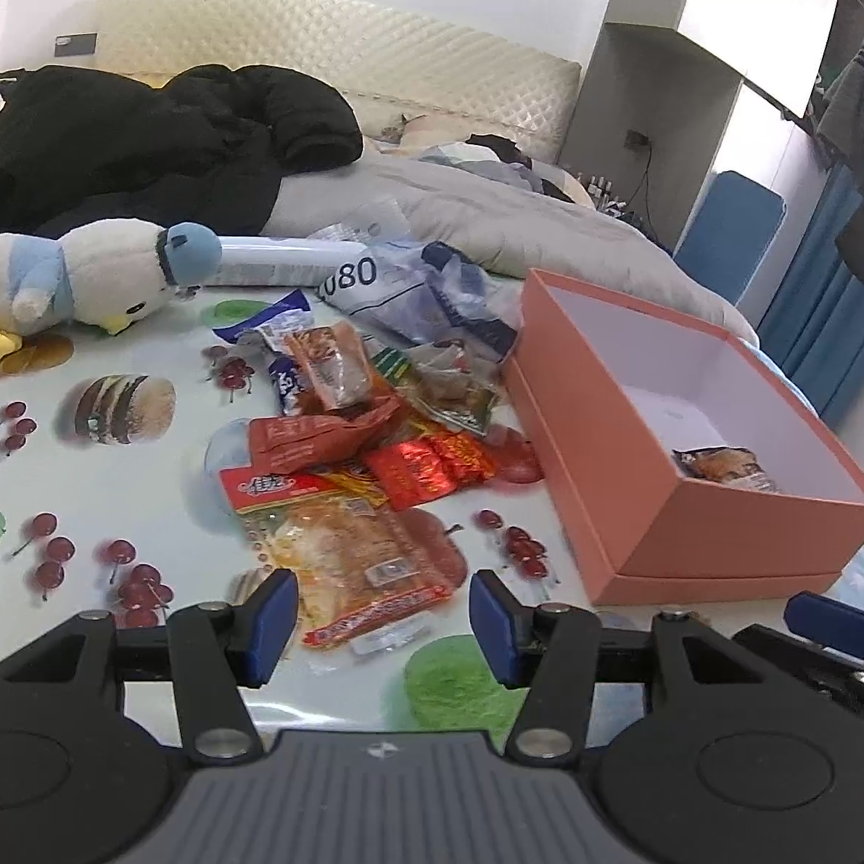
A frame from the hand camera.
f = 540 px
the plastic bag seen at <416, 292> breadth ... 11.0 cm.
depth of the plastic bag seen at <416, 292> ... 52.9 cm.
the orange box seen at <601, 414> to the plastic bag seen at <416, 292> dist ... 24.2 cm.
